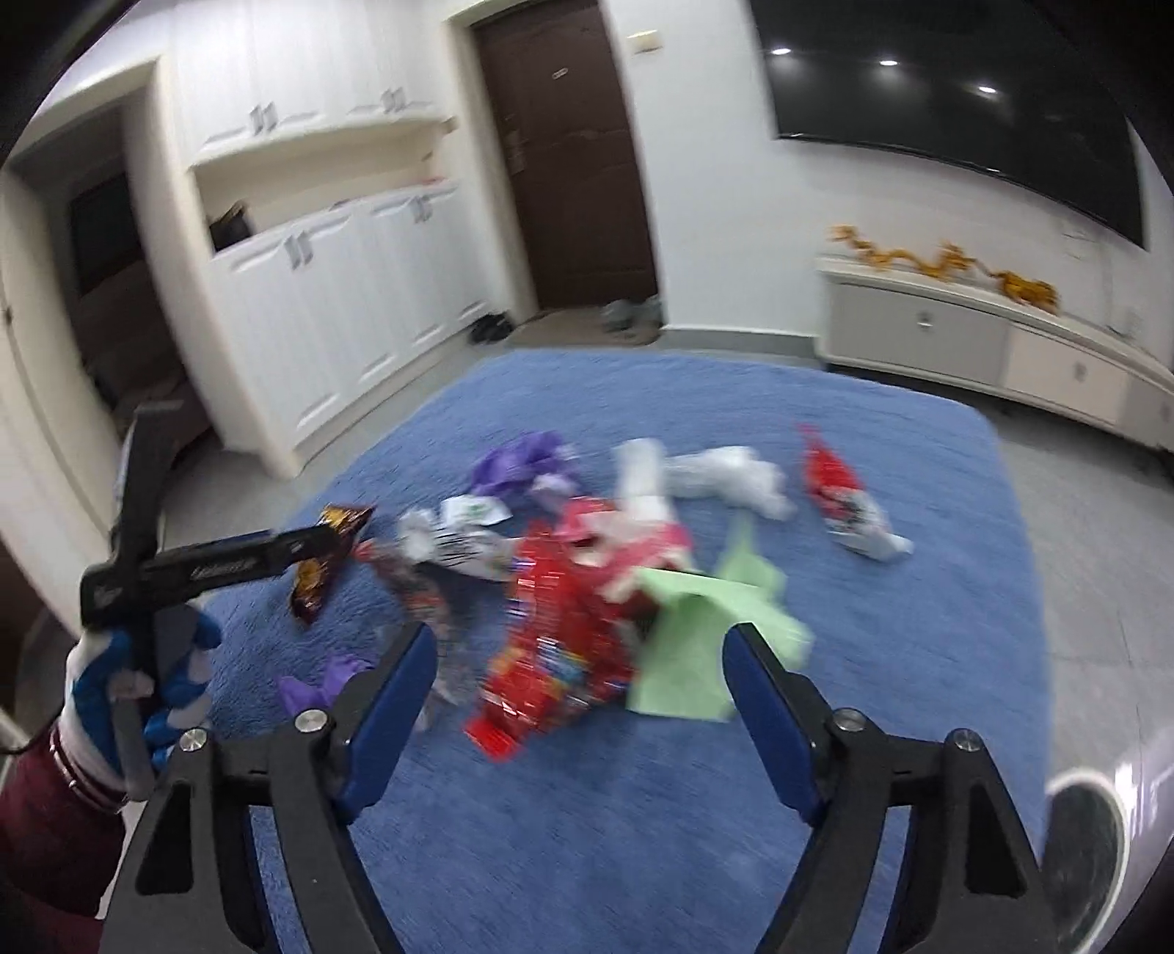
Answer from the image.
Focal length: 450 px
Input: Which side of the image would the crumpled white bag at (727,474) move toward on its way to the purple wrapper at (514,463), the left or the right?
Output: Left.
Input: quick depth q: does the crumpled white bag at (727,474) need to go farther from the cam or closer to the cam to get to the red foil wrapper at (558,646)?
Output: Closer.
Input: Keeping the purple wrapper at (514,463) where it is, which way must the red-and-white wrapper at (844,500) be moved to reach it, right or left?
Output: Left.
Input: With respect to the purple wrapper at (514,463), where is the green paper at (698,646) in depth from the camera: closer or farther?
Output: Closer.
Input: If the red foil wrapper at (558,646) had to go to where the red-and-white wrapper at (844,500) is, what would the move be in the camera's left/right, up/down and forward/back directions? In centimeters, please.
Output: Right 15.8 centimetres, up 5.5 centimetres, forward 6.8 centimetres.
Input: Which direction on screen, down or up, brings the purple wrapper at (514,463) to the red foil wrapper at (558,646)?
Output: Down.
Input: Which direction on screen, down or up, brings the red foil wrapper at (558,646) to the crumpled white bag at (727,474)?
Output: Up.
